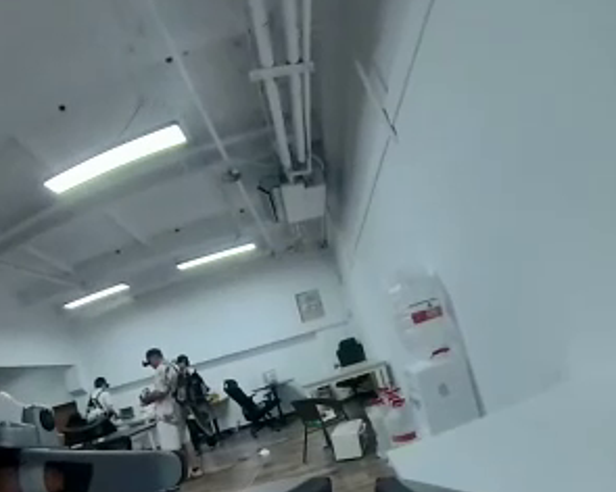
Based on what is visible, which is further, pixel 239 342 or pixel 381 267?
pixel 239 342

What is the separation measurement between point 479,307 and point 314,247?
13.379 ft

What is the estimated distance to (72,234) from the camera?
4134mm

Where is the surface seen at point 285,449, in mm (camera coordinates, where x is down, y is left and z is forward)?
(2558, 364, 3482)

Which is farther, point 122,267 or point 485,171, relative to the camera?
point 122,267

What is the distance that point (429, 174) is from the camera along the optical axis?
1494 millimetres

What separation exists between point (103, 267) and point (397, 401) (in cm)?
510.3

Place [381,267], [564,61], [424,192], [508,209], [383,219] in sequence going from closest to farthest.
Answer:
[564,61], [508,209], [424,192], [383,219], [381,267]

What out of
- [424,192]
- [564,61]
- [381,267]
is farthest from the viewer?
[381,267]

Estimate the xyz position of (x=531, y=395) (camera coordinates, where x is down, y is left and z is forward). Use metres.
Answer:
(0.525, -0.830, 0.899)

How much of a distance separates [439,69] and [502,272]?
842 mm

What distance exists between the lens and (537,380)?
85.9cm

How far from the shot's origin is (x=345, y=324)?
4.901m

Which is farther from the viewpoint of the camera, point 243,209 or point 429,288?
point 243,209

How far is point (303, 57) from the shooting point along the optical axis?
6.361 feet

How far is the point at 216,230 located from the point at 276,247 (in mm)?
1002

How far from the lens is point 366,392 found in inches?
192.65

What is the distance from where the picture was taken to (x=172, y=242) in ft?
16.717

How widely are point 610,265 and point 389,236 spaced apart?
1.840 metres

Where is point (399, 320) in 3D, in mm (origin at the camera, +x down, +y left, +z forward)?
(398, -503, 1644)

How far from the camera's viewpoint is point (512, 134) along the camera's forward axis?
0.845 m

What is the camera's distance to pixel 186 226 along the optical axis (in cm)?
503.5

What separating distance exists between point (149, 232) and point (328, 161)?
9.511ft
